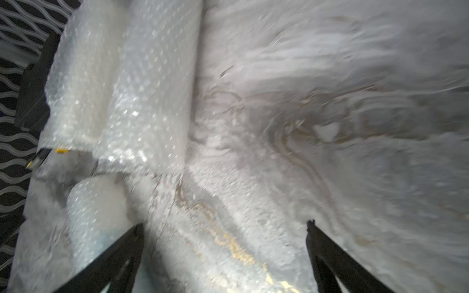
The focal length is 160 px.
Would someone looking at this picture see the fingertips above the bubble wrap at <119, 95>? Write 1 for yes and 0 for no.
0

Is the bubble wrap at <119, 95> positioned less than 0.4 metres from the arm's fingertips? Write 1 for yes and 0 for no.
1

